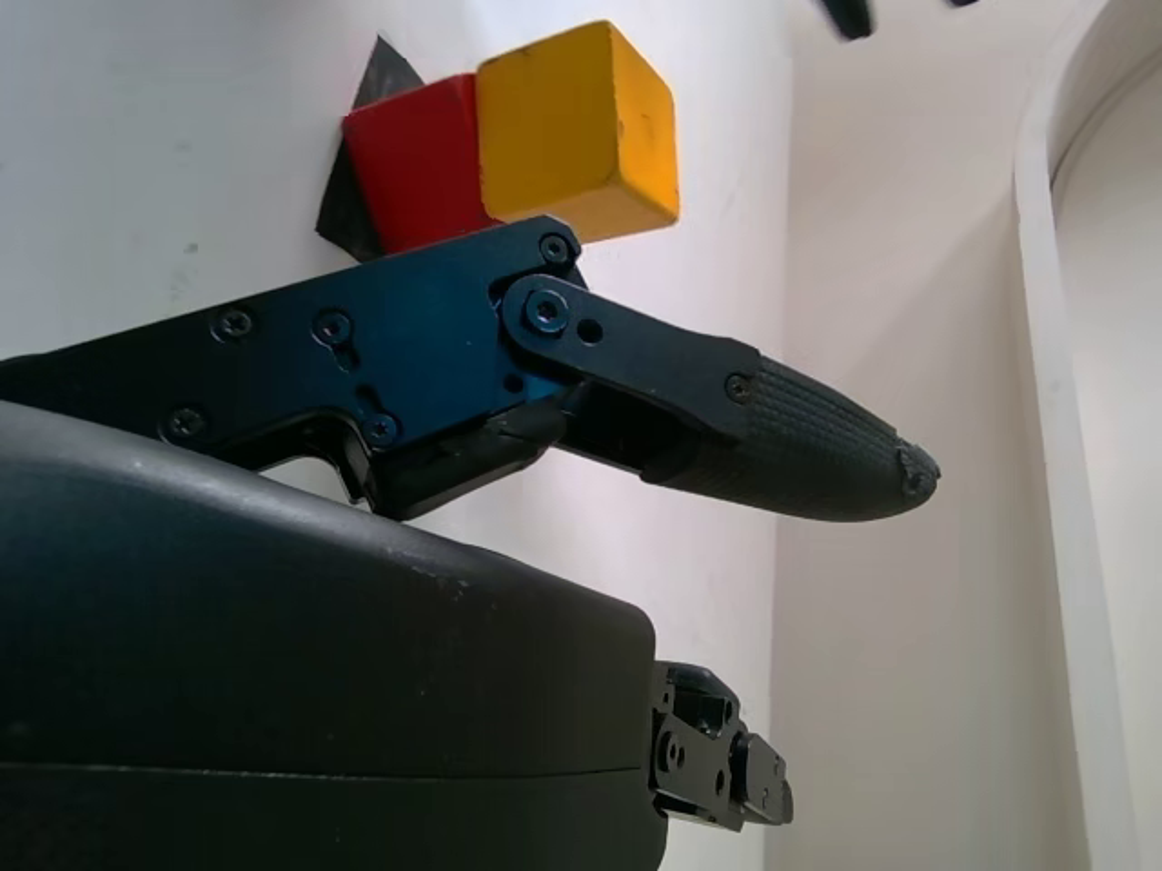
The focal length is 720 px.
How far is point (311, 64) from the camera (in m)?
0.22
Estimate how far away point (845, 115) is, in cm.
72.9
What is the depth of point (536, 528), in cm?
31.1
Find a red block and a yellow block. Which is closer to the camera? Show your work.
Red block: at (413, 146), depth ≈ 21.6 cm
Yellow block: at (574, 109), depth ≈ 19.2 cm
Comparison: 19.2 < 21.6
Closer: yellow block
